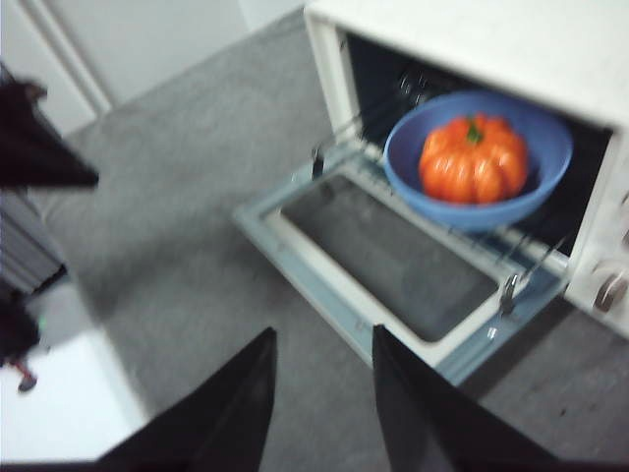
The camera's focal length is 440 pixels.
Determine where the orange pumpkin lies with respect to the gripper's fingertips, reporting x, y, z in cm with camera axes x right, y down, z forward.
(10.9, -8.3, 20.2)
